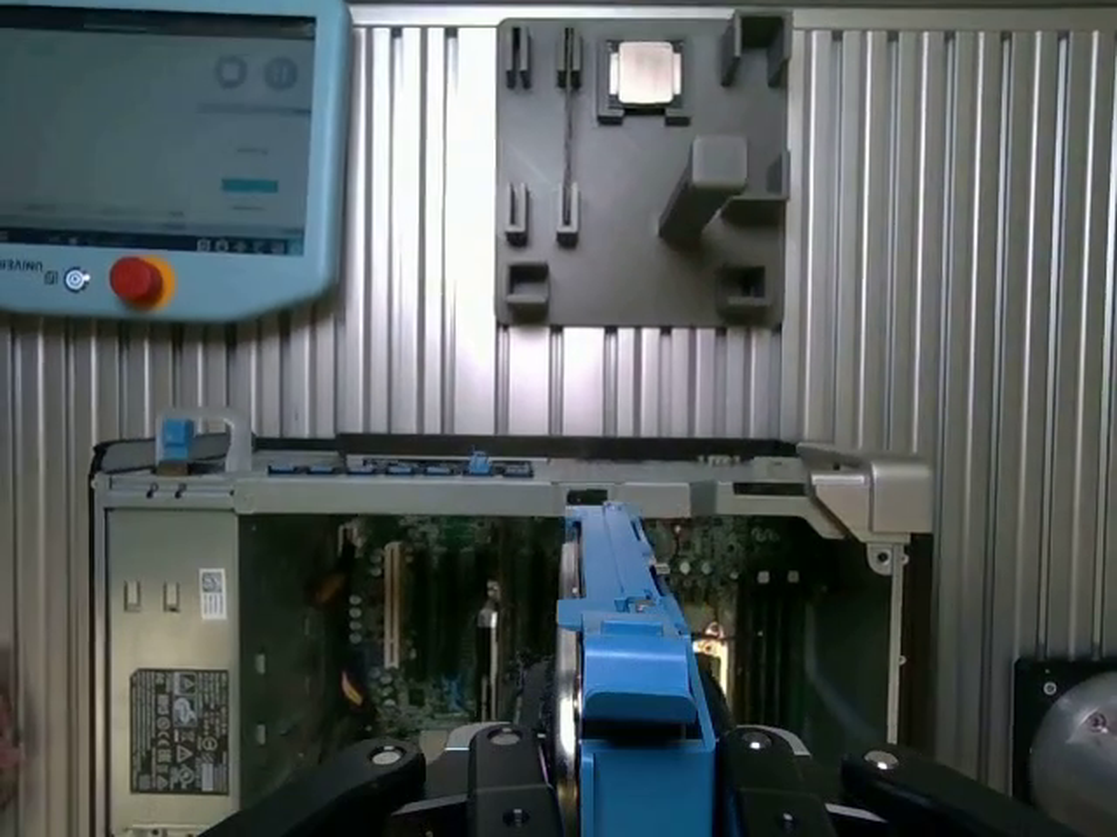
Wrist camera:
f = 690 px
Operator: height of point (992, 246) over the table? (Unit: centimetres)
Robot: 0.0
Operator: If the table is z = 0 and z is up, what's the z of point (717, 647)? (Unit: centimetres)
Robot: 2.1
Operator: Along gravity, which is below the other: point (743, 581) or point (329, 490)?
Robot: point (743, 581)
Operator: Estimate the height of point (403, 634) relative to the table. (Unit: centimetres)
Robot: 2.6
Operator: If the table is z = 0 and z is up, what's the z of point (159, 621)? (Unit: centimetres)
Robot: 16.7
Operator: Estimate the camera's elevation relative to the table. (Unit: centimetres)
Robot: 50.0
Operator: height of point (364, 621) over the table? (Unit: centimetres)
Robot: 2.3
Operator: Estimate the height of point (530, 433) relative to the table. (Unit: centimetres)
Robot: 0.0
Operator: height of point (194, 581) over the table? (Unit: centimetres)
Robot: 16.7
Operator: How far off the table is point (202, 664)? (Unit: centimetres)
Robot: 16.6
